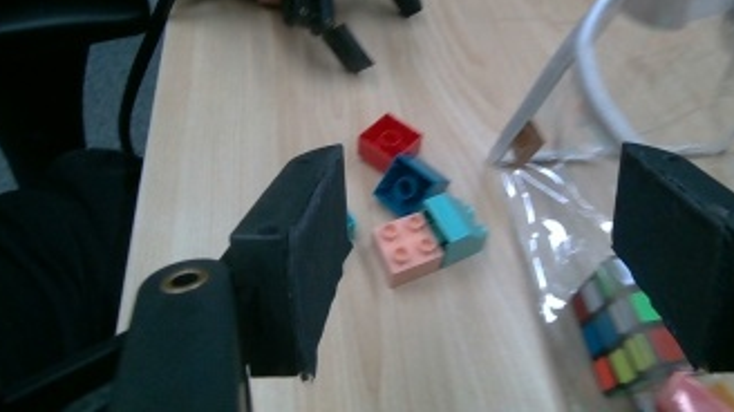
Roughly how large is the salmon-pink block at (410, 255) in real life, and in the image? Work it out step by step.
Real span: about 3.3 cm
Edge pixels: (398, 221), (418, 275)
Span in the image = sqrt((418 - 398)^2 + (275 - 221)^2) = 58 px
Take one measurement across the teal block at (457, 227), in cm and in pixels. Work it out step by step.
Real span: about 3.9 cm
Edge pixels: (446, 194), (467, 256)
Span in the image = sqrt((467 - 446)^2 + (256 - 194)^2) = 65 px
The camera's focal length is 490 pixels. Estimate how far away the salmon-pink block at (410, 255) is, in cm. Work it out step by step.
Depth = focal length * real span / span in the image = 490 * 3.3 / 58 = 27.9 cm
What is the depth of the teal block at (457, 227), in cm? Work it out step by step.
Depth = focal length * real span / span in the image = 490 * 3.9 / 65 = 29.4 cm
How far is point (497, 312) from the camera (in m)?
0.281
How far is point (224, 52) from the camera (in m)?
0.384
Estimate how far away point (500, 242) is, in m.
0.311
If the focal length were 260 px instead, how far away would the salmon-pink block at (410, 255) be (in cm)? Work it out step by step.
Depth = focal length * real span / span in the image = 260 * 3.3 / 58 = 14.8 cm
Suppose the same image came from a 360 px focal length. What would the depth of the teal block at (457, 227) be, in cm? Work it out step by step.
Depth = focal length * real span / span in the image = 360 * 3.9 / 65 = 21.6 cm
